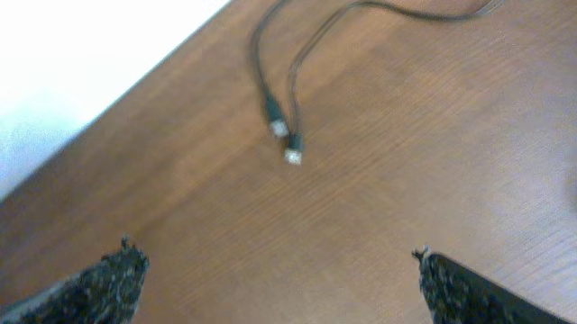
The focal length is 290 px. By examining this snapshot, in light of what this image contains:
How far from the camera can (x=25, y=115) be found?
0.980 ft

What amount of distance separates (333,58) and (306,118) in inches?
2.59

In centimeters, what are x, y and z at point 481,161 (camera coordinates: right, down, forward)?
(17.2, -0.1, 25.9)

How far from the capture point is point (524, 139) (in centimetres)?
25.2

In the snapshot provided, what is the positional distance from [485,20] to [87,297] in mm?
340

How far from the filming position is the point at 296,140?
0.965 feet

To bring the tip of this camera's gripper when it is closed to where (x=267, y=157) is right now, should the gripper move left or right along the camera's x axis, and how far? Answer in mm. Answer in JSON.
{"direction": "left", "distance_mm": 21}

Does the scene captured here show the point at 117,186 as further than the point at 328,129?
Yes

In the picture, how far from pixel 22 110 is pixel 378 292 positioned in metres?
0.39

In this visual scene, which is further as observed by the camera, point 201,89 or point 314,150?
point 201,89

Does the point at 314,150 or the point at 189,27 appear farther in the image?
the point at 189,27

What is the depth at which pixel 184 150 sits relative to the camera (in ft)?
1.06

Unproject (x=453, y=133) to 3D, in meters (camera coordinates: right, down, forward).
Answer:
(0.150, -0.026, 0.265)

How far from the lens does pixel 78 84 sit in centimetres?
30.5

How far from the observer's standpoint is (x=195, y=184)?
317mm

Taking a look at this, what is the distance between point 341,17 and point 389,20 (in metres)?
0.05

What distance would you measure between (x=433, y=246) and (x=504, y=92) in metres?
0.15

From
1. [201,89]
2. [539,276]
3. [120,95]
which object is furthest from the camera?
[120,95]

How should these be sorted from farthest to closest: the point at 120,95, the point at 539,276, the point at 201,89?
the point at 120,95
the point at 201,89
the point at 539,276

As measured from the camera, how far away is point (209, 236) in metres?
0.31

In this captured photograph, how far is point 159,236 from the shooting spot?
323 mm

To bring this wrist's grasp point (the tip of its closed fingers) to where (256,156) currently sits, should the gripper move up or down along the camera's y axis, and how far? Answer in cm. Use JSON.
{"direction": "up", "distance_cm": 4.0}

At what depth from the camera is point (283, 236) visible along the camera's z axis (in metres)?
0.29

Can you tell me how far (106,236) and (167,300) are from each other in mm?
104

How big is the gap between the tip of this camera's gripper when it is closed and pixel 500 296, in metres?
0.06

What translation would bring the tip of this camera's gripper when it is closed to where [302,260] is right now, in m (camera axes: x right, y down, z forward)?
(0.014, 0.063, 0.193)

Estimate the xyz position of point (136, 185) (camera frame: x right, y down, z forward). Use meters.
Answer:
(-0.174, 0.027, 0.333)
